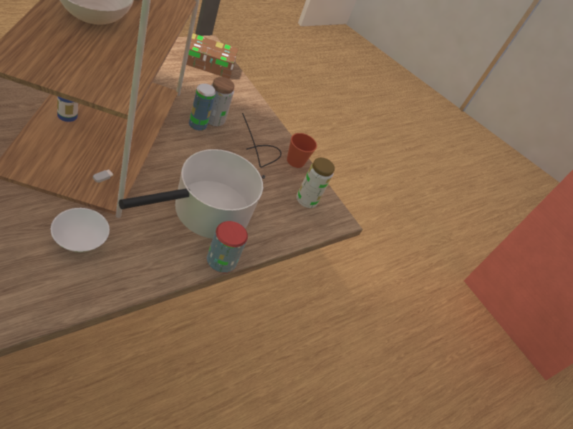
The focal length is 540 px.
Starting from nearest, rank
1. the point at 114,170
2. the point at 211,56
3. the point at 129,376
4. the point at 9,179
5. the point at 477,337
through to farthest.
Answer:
the point at 9,179, the point at 114,170, the point at 211,56, the point at 129,376, the point at 477,337

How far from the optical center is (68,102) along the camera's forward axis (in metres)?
1.37

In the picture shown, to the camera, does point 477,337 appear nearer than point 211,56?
No

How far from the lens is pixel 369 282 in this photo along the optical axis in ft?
8.43

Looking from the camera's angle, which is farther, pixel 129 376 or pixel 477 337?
pixel 477 337

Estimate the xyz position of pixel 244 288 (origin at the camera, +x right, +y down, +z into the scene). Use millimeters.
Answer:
(-179, 318, 2327)

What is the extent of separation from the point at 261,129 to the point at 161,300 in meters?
0.67

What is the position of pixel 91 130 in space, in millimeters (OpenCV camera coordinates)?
(-510, -220, 1420)

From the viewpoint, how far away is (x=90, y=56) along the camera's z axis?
1.14m

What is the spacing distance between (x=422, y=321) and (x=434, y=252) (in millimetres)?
459

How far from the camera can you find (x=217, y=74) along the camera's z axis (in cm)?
176.2

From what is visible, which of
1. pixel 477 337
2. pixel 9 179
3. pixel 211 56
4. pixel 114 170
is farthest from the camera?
pixel 477 337

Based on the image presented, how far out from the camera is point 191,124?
1551 mm

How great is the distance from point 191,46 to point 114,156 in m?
0.53

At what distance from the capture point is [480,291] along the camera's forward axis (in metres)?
2.69

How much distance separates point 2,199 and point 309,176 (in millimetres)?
731

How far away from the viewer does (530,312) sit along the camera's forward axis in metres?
2.49

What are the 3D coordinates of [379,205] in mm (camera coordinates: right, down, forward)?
(506, -49, 2943)

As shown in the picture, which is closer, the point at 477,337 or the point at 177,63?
the point at 177,63

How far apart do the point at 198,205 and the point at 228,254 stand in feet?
0.45

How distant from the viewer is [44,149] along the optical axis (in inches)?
52.40

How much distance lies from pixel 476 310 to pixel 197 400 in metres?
1.45

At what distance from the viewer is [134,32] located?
1.25 metres
